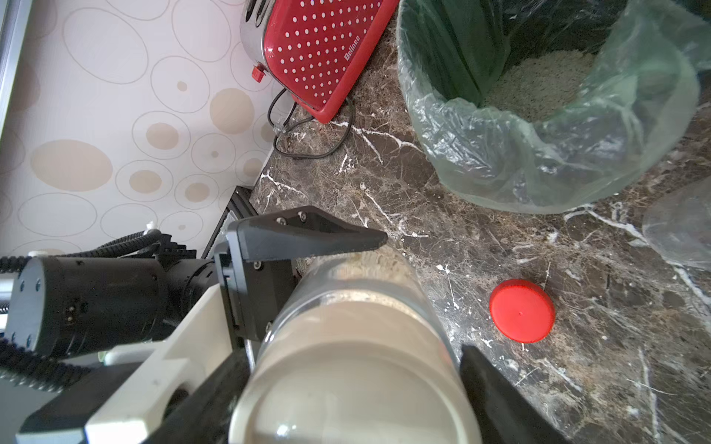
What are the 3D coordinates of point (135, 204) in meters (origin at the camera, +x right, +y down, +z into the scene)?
(-0.516, -0.036, 0.585)

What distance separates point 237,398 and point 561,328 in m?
0.37

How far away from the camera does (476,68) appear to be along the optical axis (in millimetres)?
283

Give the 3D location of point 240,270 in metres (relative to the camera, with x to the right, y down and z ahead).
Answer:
(-0.066, 0.027, 0.144)

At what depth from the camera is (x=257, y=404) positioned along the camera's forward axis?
6.9 cm

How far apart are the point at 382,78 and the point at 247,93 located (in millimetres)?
336

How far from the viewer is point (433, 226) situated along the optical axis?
0.41 m

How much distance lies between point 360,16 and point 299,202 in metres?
0.36

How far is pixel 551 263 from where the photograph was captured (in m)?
0.32

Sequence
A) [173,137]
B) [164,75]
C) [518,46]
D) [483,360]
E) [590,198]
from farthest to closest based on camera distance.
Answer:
[173,137] → [164,75] → [518,46] → [590,198] → [483,360]

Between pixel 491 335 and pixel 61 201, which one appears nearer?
pixel 491 335

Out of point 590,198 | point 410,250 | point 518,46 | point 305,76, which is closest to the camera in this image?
point 590,198

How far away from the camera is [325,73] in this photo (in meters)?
0.47

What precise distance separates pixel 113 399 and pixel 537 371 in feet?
1.33

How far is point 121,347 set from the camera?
4.47 inches

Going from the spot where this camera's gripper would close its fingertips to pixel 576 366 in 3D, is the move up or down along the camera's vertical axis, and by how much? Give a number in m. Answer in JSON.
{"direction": "down", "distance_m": 0.111}

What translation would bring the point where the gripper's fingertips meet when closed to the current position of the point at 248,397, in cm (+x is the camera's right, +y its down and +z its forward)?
(-3.0, -0.4, -2.6)

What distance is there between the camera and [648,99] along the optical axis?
105mm

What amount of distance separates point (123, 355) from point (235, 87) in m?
0.61

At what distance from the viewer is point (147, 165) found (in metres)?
0.56

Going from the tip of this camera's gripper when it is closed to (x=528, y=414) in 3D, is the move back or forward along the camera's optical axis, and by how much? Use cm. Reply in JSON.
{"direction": "back", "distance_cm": 3.3}

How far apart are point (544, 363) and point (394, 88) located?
46.4cm

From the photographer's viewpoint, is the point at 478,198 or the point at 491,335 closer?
the point at 478,198

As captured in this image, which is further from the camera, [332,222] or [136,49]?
[136,49]

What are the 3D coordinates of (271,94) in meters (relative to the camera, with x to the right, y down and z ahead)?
(-0.214, -0.303, 0.643)

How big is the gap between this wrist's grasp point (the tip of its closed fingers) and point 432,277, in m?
0.33

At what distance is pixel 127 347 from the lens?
0.372 ft
